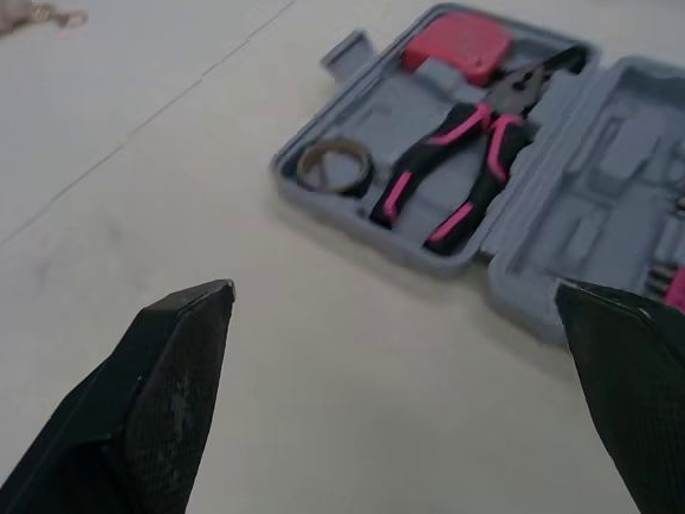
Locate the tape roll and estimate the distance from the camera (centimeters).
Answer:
(333,164), 25.6 centimeters

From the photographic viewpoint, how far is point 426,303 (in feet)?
0.702

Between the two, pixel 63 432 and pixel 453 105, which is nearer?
pixel 63 432

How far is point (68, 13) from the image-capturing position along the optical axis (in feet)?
1.364

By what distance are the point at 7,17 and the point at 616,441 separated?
1.723 ft

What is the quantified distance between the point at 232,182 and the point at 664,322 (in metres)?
0.238

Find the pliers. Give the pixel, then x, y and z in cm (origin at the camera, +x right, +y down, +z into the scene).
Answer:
(496, 154), at (8.1, -5.4, 24.1)

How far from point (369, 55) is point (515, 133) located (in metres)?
0.109

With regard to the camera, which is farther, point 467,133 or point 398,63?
point 398,63

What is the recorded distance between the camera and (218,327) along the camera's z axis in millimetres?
91

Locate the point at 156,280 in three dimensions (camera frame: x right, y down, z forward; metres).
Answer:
(-0.096, 0.012, 0.242)

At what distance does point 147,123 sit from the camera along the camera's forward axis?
31.7cm

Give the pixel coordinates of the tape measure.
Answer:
(459, 46)

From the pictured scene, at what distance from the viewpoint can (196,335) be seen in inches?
3.10

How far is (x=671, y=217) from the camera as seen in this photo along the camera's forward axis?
218 mm

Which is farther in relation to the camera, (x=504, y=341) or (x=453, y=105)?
(x=453, y=105)

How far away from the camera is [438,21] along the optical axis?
31.1cm

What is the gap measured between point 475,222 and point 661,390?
0.162 metres

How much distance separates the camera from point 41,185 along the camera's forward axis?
29.4 centimetres

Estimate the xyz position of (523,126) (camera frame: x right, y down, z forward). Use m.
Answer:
(0.102, -0.073, 0.255)
